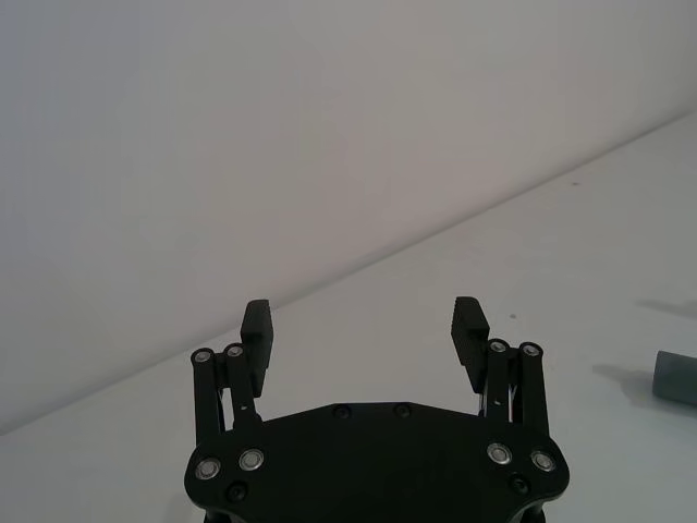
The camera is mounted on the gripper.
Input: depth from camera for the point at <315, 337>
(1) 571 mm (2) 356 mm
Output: 2
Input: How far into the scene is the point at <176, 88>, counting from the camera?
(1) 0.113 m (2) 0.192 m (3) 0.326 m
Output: 3
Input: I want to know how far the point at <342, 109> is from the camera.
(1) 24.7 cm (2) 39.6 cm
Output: 2
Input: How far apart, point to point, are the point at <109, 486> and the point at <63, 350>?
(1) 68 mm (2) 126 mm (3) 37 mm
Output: 2
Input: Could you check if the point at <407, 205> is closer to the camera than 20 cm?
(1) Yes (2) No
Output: 2
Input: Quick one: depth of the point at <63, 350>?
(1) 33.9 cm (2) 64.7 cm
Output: 1
